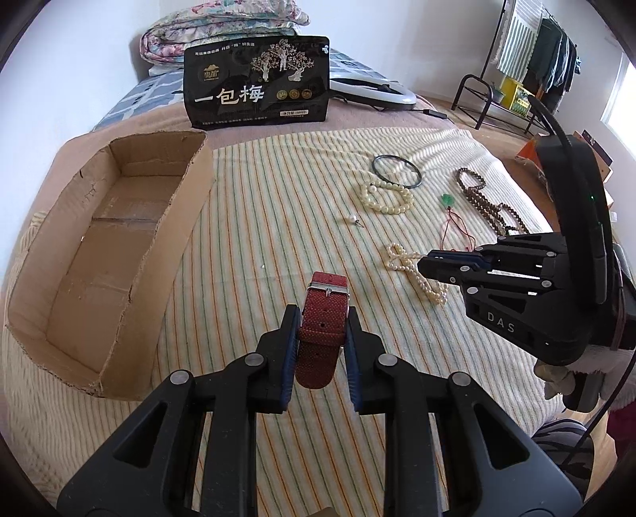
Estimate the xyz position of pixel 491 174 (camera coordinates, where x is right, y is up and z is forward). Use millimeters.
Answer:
(316, 140, 353)

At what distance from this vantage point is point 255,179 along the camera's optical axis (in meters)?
0.269

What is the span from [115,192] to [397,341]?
36.1 cm

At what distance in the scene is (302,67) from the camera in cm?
31.0

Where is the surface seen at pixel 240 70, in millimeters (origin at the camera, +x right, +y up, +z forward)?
(-123, 281, 293)

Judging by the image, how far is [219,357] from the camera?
0.159 metres

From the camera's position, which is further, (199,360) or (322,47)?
(322,47)

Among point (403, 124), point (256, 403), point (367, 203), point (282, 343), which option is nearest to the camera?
point (256, 403)

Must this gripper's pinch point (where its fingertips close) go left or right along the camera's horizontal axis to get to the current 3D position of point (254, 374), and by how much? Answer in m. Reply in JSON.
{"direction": "left", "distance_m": 0.020}

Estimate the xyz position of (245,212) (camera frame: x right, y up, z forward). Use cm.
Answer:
(-7.3, 3.9, 23.8)

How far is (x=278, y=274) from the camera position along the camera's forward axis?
0.667 feet

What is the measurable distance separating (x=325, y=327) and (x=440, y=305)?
0.149 meters

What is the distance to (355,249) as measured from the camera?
227 mm

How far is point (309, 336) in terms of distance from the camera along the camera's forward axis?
0.325ft

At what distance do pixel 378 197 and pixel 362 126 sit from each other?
0.194 m

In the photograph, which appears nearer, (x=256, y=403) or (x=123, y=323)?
(x=256, y=403)

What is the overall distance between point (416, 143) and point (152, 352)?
0.449m

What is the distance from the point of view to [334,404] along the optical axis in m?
0.149

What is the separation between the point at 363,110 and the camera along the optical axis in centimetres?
43.1

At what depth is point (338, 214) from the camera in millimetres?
250

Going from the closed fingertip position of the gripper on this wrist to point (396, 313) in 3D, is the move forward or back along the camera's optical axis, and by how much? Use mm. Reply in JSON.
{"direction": "forward", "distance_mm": 63}

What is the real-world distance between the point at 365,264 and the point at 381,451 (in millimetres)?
160

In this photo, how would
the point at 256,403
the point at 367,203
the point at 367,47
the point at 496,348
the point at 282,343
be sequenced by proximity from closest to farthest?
the point at 256,403, the point at 282,343, the point at 496,348, the point at 367,203, the point at 367,47

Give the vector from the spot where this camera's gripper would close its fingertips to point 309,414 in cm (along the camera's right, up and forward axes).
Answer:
(-0.6, -7.8, 1.3)

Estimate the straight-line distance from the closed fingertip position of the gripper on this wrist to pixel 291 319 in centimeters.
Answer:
2.9

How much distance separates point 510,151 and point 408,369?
6.647 ft

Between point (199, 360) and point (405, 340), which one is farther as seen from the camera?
point (405, 340)
